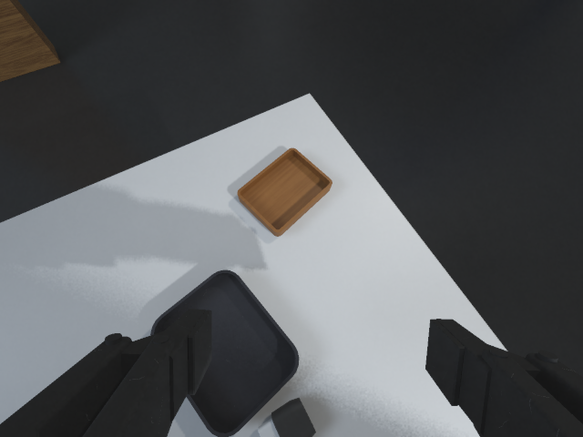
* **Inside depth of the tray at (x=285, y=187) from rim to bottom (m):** 0.008 m
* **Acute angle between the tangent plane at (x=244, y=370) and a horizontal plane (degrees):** 0 degrees
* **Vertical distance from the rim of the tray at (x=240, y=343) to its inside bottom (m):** 0.013 m
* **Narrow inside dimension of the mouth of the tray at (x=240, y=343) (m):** 0.064 m
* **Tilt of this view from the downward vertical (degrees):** 21 degrees
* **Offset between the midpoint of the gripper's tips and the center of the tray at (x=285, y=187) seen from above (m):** 0.112 m
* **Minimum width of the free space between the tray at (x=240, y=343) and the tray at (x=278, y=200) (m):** 0.042 m
